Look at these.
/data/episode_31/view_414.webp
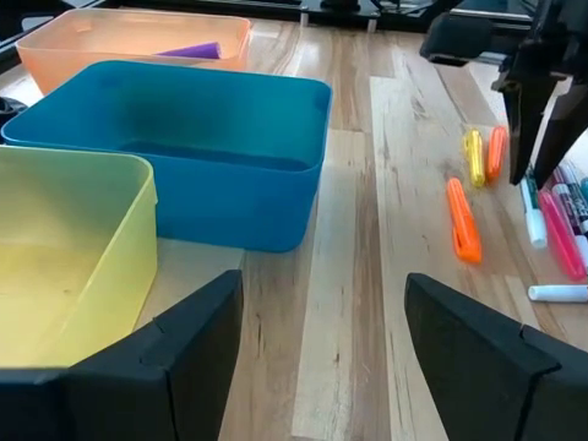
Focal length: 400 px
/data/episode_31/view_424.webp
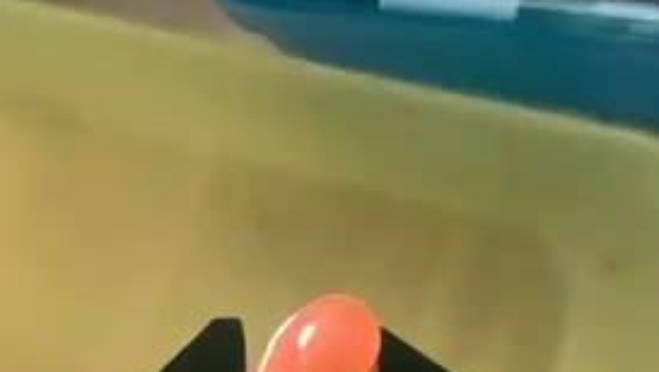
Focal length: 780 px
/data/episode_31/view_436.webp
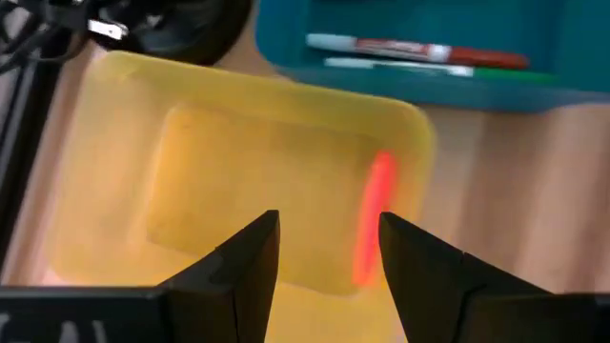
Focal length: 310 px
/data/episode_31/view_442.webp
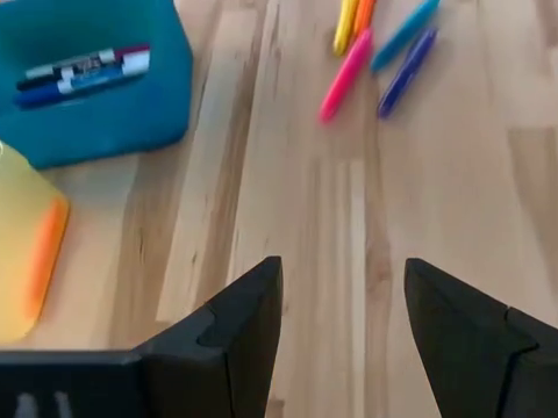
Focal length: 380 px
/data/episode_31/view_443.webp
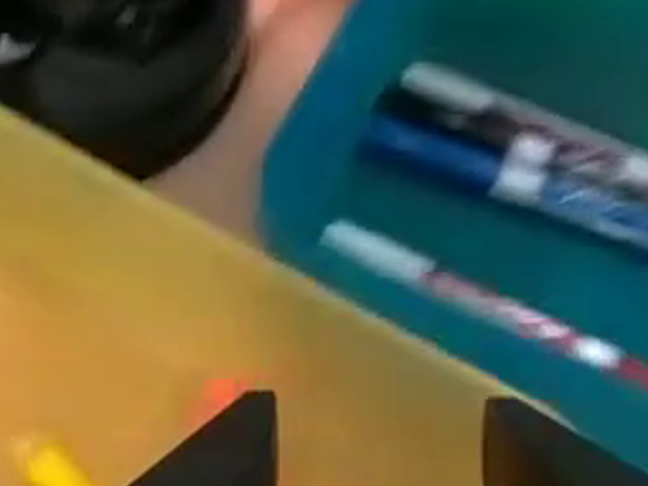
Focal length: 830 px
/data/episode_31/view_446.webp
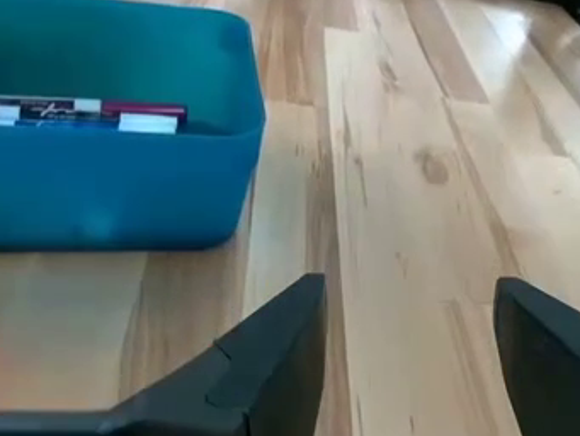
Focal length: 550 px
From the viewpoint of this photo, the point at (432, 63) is 46.7 centimetres away.
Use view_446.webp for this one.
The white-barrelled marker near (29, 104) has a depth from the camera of 31.6 centimetres.
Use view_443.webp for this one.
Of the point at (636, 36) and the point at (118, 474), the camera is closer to the point at (118, 474).
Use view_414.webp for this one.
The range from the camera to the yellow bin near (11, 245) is 25.3 centimetres.
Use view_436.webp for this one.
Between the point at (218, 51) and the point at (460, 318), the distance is 21.5 centimetres.
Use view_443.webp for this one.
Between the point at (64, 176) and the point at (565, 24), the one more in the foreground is the point at (64, 176).
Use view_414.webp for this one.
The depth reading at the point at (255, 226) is 24.2 centimetres.
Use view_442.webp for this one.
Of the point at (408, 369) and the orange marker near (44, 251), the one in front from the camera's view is the point at (408, 369).
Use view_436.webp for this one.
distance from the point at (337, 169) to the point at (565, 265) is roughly 15.0 centimetres
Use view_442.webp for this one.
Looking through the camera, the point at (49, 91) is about 35.4 centimetres away.
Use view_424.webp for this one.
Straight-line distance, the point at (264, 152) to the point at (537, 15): 6.6 centimetres.
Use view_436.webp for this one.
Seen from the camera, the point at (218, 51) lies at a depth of 21.7 centimetres.
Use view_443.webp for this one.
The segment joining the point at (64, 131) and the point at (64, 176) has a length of 4.8 centimetres.
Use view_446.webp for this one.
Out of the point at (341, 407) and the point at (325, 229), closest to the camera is the point at (341, 407).
